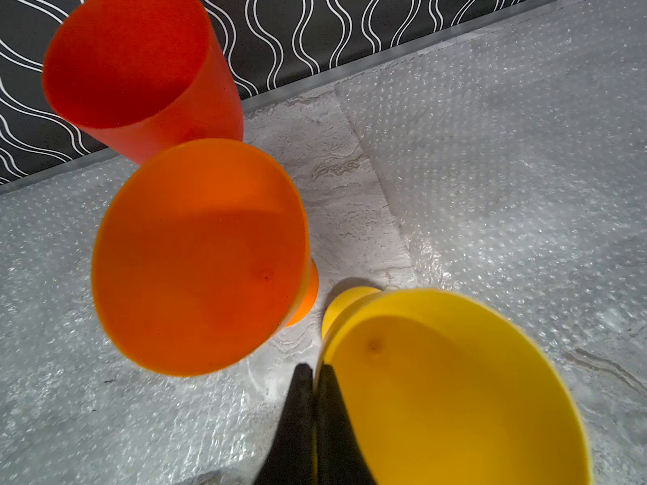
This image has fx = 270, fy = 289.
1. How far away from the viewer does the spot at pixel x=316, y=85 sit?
Close to 30.3 cm.
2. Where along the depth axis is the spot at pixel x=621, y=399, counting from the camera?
The spot at pixel x=621, y=399 sits about 22.5 cm away.
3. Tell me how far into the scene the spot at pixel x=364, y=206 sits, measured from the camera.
Roughly 27.0 cm.
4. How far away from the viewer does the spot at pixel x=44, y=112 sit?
Roughly 26.2 cm.
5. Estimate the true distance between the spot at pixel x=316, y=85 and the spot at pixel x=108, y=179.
Looks like 25.2 cm.
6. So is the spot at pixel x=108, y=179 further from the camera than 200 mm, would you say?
Yep.
